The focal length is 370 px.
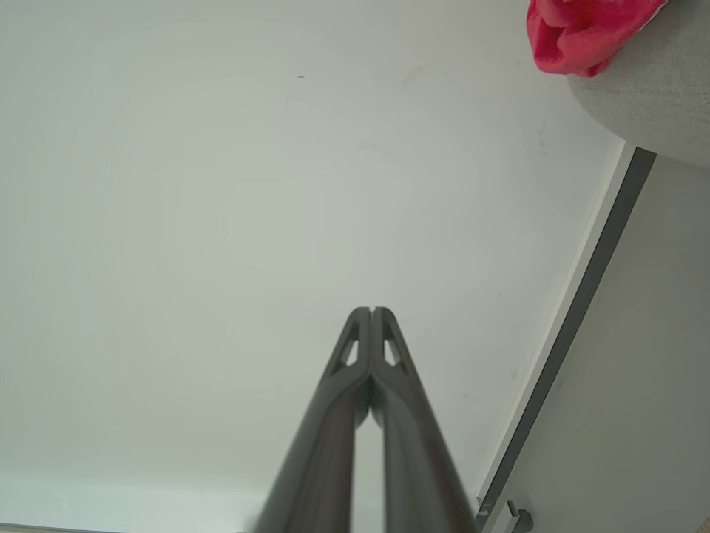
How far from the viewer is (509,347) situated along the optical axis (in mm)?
742

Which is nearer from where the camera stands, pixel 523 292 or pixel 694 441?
pixel 694 441

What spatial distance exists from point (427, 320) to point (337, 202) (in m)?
0.294

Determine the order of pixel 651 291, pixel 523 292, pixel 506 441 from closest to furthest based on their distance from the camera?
pixel 651 291 < pixel 523 292 < pixel 506 441

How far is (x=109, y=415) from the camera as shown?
2.756 feet

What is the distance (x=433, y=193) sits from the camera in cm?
61.3

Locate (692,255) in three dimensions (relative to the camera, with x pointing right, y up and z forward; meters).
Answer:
(0.505, 0.019, 0.502)

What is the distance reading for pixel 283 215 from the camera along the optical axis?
634mm

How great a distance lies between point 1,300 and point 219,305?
426 millimetres

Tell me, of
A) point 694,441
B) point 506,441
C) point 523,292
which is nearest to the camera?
point 694,441

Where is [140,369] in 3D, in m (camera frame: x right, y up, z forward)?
(-0.461, -0.222, 0.781)

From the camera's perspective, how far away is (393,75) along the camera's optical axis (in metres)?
0.544

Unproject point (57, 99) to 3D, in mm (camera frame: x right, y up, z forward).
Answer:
(-443, 248, 564)

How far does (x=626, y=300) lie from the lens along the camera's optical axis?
625 mm

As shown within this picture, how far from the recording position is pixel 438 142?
1.900 ft

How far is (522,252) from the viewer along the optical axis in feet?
2.142

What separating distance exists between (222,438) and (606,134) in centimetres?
100.8

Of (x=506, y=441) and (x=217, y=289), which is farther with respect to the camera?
(x=506, y=441)

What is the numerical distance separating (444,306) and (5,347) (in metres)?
0.915

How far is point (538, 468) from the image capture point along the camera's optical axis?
818mm

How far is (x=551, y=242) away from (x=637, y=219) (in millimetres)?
154

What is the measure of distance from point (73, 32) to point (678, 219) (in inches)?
36.73

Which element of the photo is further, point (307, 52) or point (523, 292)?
point (523, 292)
